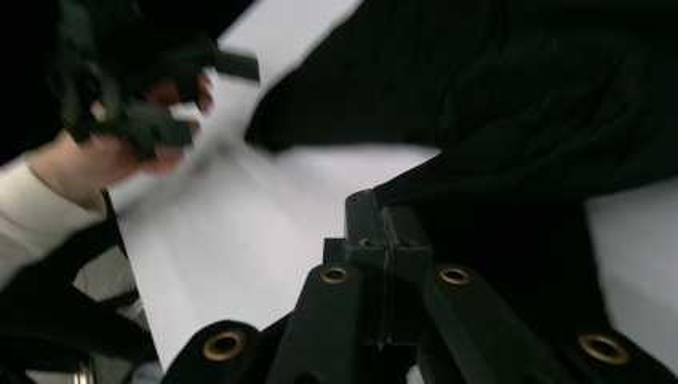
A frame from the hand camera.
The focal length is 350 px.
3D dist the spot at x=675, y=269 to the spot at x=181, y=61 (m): 0.330
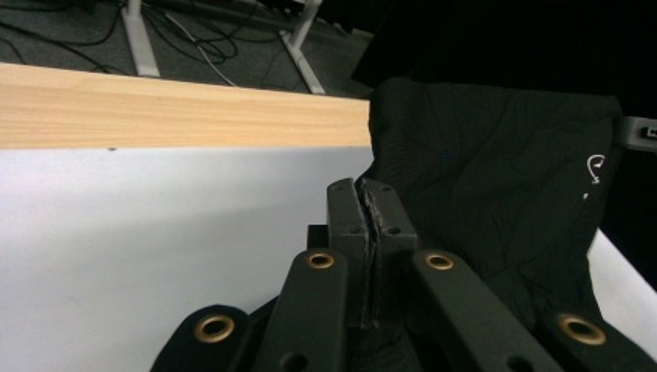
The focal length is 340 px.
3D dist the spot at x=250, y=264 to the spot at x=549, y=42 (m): 1.333
